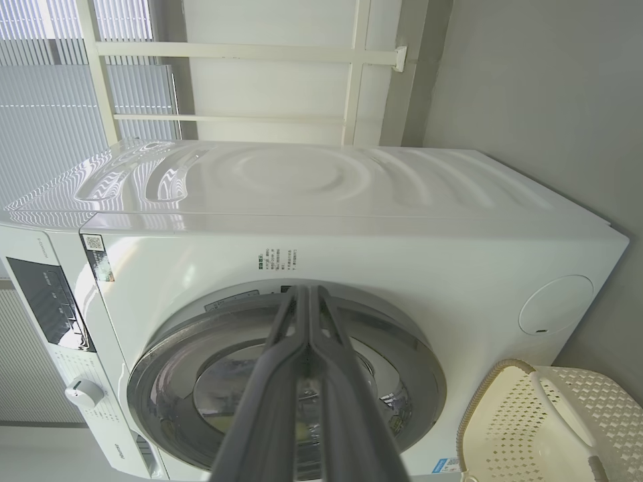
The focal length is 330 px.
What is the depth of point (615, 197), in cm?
42.1
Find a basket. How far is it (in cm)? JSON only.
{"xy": [526, 427], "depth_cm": 52.7}
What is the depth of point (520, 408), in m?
0.510
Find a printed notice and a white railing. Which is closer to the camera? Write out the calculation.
Printed notice: at (276, 258), depth ≈ 37.4 cm
White railing: at (353, 55), depth ≈ 93.7 cm
Depths: 37.4 < 93.7
Closer: printed notice
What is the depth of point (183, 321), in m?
0.385
